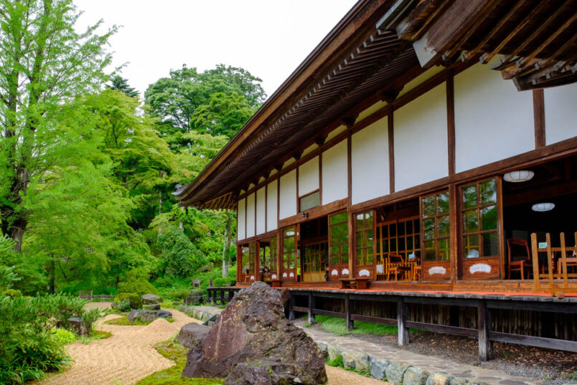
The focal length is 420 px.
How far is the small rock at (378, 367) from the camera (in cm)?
596.9
